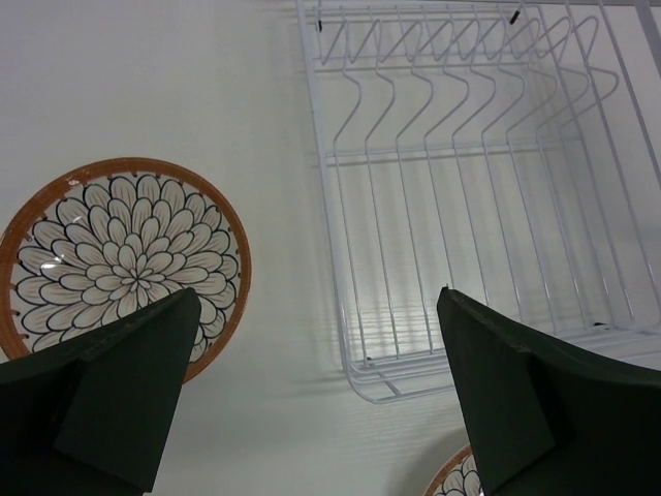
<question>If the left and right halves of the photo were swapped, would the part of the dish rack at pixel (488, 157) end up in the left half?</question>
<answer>yes</answer>
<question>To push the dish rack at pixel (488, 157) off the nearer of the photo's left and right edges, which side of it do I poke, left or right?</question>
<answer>left</answer>
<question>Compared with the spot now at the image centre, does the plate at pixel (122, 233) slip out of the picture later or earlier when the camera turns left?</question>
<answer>later</answer>
